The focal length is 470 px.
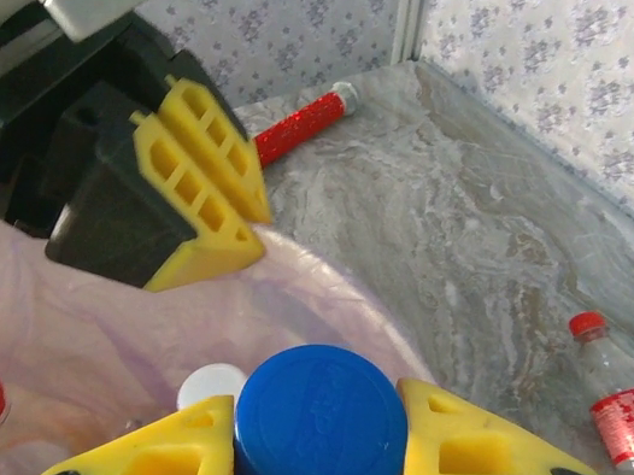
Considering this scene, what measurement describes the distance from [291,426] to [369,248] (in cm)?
48.2

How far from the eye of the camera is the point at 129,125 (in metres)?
0.130

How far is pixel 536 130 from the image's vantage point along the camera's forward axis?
69.6cm

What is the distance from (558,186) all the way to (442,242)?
199 mm

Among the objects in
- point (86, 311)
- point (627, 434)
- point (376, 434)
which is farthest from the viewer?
point (627, 434)

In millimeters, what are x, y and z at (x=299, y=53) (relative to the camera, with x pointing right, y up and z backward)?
(-30, 309, -791)

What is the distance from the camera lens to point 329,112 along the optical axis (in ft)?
2.220

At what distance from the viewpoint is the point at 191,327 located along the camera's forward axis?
0.211 meters

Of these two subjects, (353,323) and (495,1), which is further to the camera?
(495,1)

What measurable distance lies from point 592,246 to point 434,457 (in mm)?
577

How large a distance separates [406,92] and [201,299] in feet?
2.168

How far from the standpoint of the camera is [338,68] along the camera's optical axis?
850 millimetres

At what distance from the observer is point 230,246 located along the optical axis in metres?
0.152

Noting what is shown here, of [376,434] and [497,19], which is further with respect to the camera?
[497,19]

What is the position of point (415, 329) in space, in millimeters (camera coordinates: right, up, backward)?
(100, -94, -480)

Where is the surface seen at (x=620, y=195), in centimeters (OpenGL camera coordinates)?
(39.4, 5.4, -61.5)

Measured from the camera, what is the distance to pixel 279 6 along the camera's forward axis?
0.718 meters

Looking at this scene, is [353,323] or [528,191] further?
[528,191]

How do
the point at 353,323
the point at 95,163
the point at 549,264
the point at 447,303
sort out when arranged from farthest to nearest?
the point at 549,264
the point at 447,303
the point at 353,323
the point at 95,163

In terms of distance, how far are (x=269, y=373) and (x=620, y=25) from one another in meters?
0.644

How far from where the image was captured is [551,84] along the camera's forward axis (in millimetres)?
650

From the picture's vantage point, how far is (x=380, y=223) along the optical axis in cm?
57.7

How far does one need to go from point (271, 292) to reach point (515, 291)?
1.328 ft
